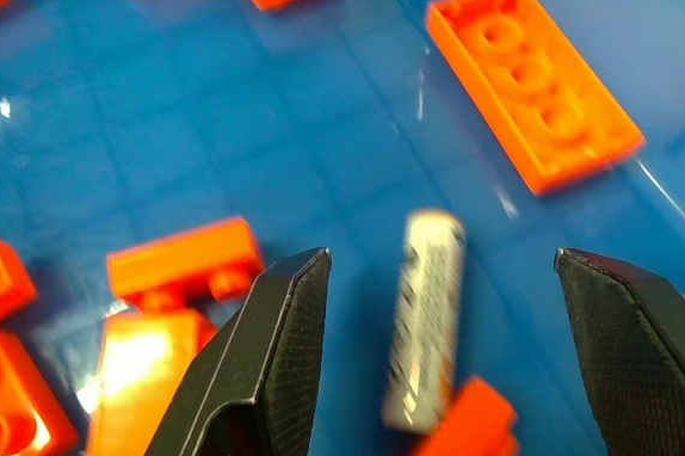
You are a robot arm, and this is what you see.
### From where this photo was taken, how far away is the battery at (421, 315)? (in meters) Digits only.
0.106

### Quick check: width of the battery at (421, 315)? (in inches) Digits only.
0.6

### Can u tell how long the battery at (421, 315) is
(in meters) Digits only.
0.053

